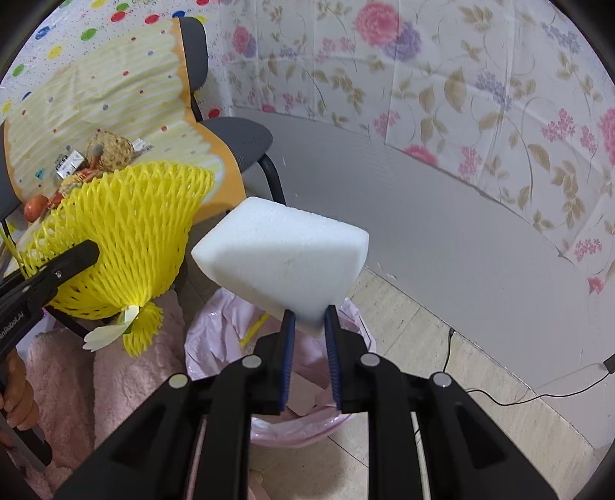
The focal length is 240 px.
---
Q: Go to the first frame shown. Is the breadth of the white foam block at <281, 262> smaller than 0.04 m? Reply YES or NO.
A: NO
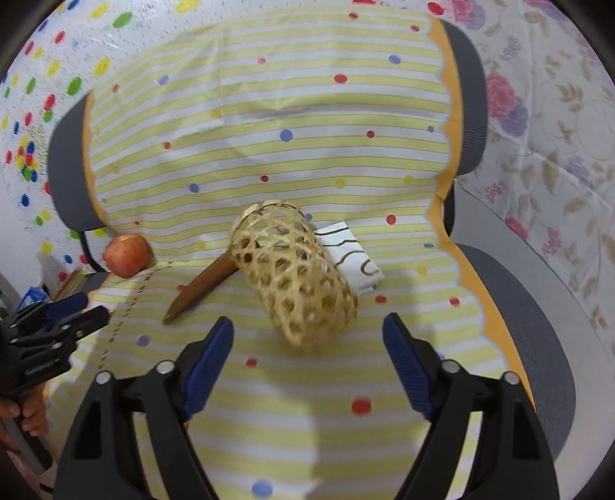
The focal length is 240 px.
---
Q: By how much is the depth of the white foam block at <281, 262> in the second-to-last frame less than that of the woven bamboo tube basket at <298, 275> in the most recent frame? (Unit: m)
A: 0.043 m
